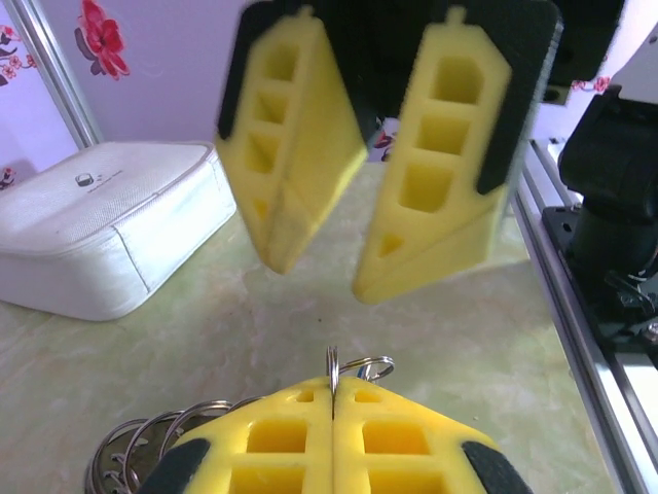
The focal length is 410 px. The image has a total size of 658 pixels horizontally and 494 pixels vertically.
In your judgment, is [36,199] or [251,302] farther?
[36,199]

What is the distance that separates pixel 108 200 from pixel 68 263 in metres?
0.089

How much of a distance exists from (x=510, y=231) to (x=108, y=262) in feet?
1.360

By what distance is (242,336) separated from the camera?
36.7 centimetres

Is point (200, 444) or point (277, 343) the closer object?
point (200, 444)

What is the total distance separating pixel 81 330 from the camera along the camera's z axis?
0.401m

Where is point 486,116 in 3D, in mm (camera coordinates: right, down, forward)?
(32, -27, 83)

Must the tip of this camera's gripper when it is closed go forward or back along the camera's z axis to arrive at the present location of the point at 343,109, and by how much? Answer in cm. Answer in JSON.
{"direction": "forward", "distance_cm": 2.8}

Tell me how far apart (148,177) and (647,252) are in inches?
19.35

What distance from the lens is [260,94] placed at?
106mm

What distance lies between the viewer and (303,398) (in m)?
0.081

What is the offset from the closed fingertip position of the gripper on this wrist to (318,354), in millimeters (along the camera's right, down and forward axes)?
(-10, 60, 243)

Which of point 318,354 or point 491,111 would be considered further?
point 318,354

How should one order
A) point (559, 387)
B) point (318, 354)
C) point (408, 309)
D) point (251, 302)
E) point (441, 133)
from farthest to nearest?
point (251, 302), point (408, 309), point (318, 354), point (559, 387), point (441, 133)

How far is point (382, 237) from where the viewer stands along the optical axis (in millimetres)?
91

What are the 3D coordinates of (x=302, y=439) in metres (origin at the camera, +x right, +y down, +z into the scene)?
(-0.005, 0.034, 0.071)

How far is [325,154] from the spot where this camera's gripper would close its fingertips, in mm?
61

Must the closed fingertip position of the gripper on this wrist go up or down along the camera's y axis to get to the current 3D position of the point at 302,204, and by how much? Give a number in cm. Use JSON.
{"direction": "up", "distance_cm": 4.2}

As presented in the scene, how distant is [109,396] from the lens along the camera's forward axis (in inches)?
12.98

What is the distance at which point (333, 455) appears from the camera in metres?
0.061

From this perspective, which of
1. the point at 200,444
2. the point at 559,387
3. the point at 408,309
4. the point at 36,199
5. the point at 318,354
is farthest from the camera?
the point at 36,199

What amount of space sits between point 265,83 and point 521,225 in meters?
0.416

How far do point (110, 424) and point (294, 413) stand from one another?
0.304 m

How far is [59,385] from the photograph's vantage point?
34.6 centimetres

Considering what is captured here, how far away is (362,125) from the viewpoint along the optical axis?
5.48 inches

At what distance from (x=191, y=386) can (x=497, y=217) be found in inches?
12.13

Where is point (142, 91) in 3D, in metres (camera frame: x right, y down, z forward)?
(-0.324, -0.270, 0.696)
